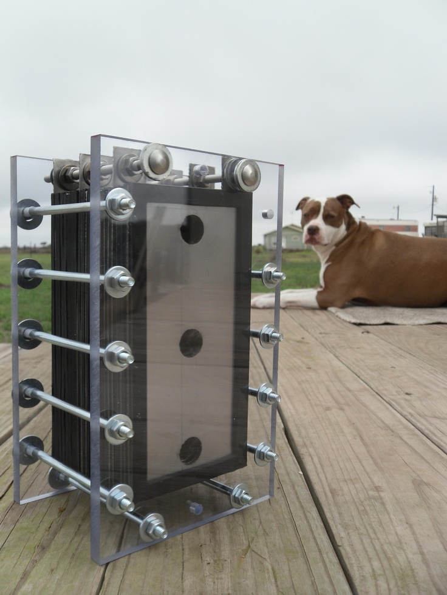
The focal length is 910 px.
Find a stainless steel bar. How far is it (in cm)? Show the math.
Location: (111, 495)
Edges: (20, 443), (134, 507)
Apparent size = sqrt((134 - 20)**2 + (507 - 443)**2) = 131 px
True size ~ 11.0 cm
Distance = focal length * true size / apparent size = 910 * 11.0 / 131 = 76.4 cm
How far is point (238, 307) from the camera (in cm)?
78.4
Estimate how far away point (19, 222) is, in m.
0.797
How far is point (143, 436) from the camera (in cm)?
75.8
